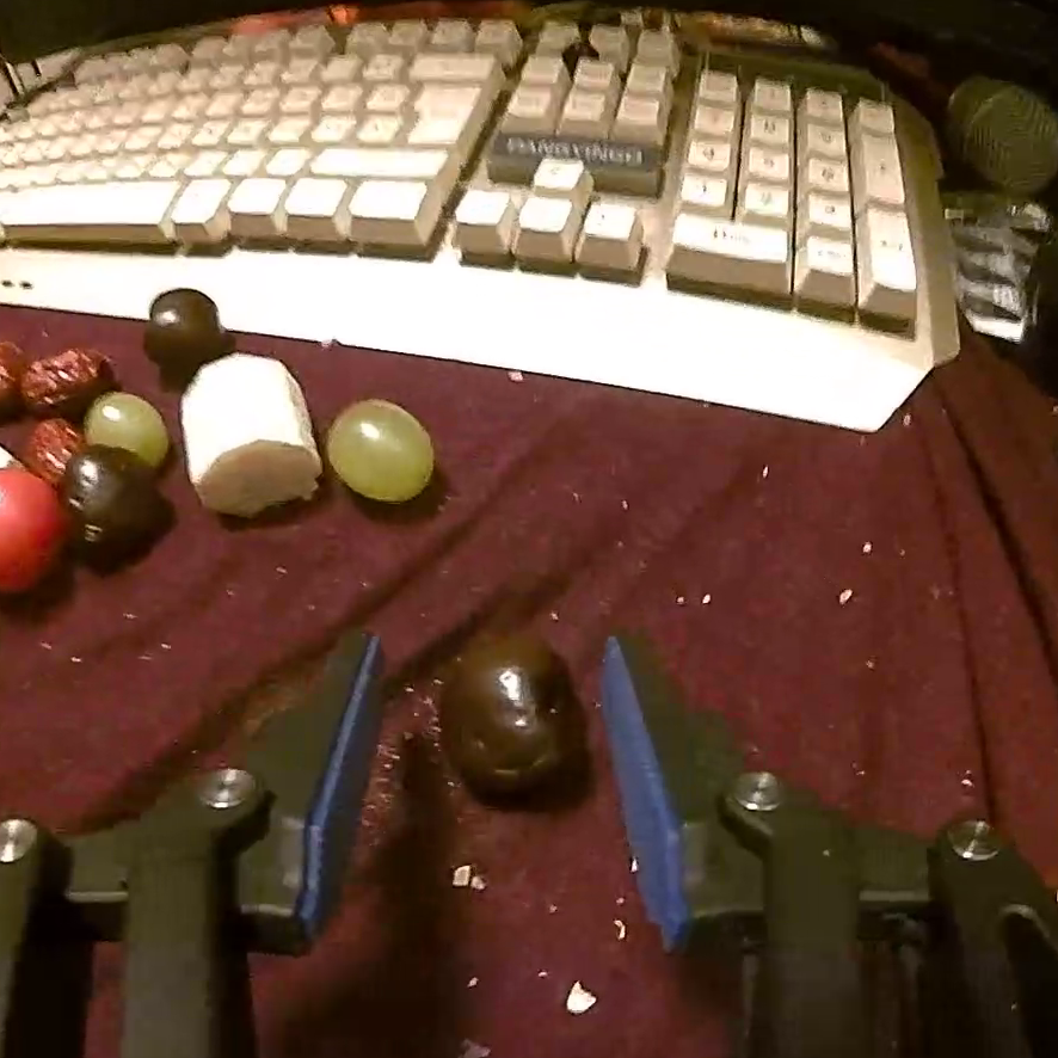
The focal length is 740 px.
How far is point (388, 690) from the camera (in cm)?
14.3
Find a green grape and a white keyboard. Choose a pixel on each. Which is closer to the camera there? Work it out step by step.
Green grape: at (379, 449), depth: about 16.4 cm
White keyboard: at (598, 207), depth: about 20.0 cm
Comparison: 16.4 < 20.0
Closer: green grape
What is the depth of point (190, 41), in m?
0.302
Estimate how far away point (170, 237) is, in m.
0.236
